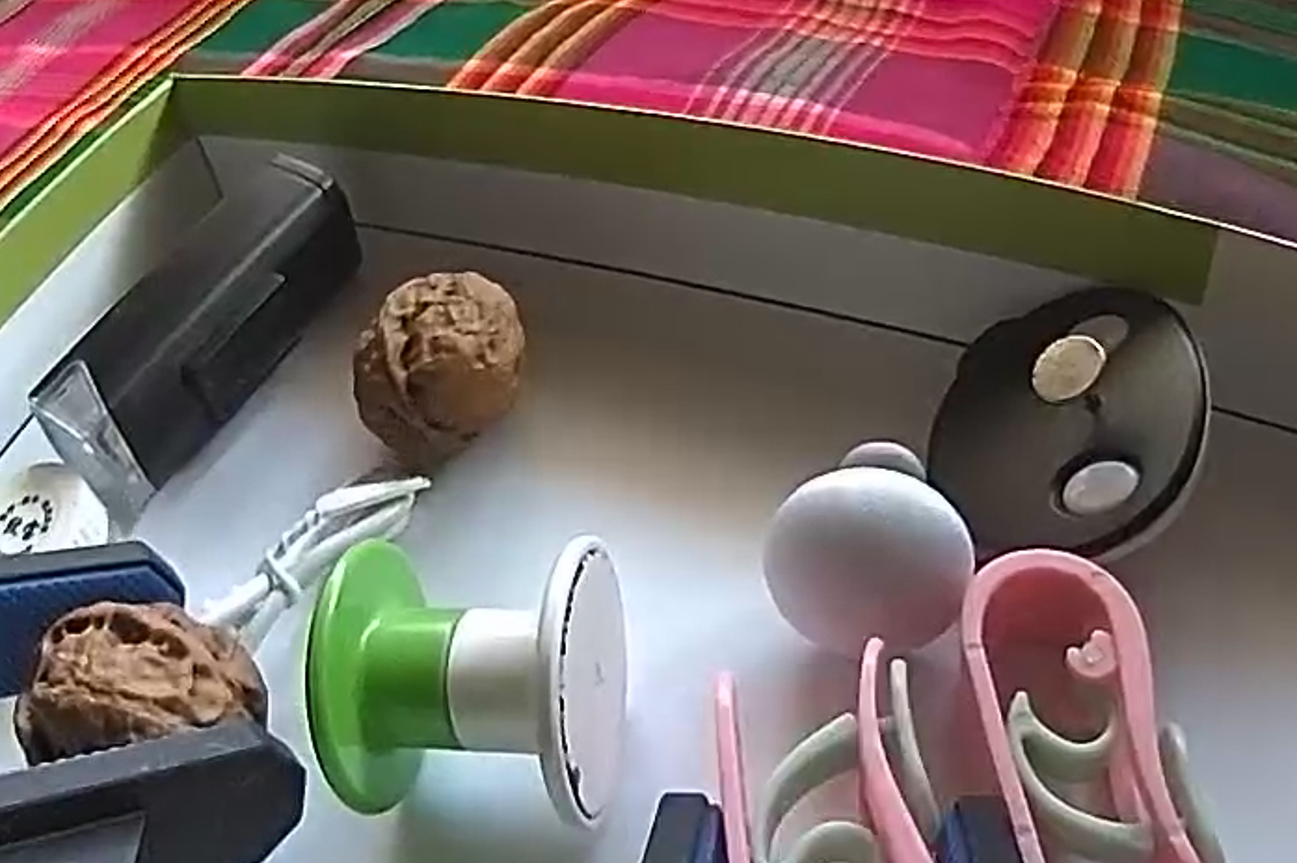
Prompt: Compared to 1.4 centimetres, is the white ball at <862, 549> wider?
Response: yes

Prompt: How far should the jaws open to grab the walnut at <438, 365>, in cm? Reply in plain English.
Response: Something like 2.8 centimetres.

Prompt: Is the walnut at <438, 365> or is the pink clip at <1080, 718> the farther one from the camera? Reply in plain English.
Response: The farther one is the walnut.

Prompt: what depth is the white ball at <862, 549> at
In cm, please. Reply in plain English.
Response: Estimated at 13.5 centimetres.

